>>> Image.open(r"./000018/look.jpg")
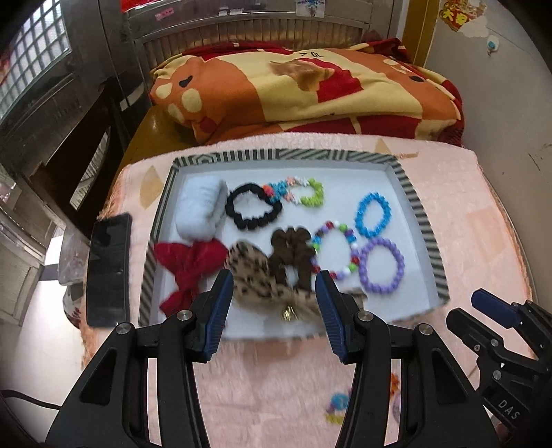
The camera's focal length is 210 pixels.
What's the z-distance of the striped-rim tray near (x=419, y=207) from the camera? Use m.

0.230 m.

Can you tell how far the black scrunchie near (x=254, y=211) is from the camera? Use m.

0.261 m.

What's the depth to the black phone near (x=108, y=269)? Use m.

0.209 m.

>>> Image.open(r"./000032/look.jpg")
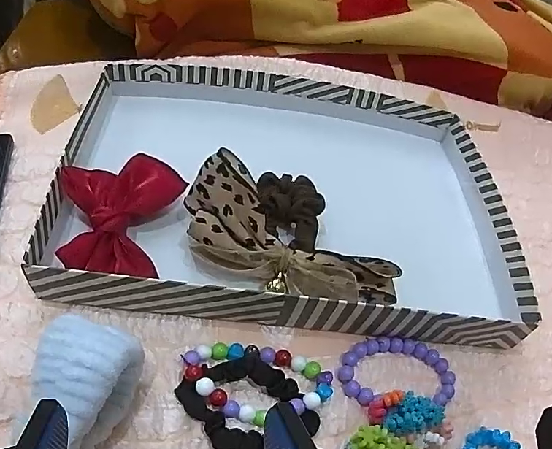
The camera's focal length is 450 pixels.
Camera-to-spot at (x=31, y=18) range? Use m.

0.516 m.

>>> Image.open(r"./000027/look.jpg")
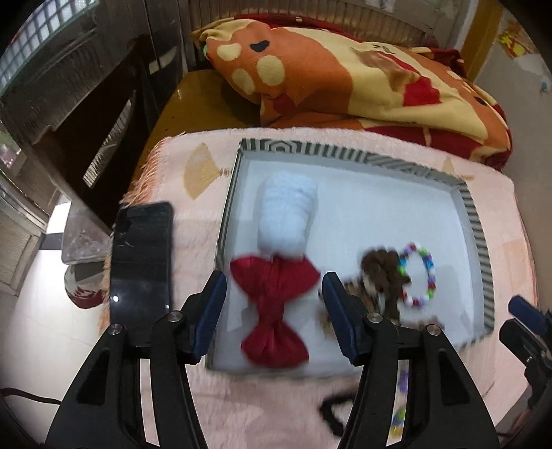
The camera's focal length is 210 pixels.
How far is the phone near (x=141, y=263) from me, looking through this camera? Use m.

0.180 m.

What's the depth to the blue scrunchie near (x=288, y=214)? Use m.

0.173 m.

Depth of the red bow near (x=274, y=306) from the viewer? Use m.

0.158 m.

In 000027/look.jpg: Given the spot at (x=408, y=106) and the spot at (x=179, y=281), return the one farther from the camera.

The spot at (x=408, y=106).

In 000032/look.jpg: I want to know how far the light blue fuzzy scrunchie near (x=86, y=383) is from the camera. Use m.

0.177 m.

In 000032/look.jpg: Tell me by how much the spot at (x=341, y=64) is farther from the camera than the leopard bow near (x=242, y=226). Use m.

0.181 m.

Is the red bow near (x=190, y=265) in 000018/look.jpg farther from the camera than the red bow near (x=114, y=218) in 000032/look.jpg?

No.

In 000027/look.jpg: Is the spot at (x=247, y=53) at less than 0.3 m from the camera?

Yes.

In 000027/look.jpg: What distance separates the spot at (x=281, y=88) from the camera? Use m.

0.200 m.

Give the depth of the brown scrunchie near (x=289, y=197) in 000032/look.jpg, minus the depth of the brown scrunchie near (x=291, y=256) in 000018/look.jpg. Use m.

0.097 m.

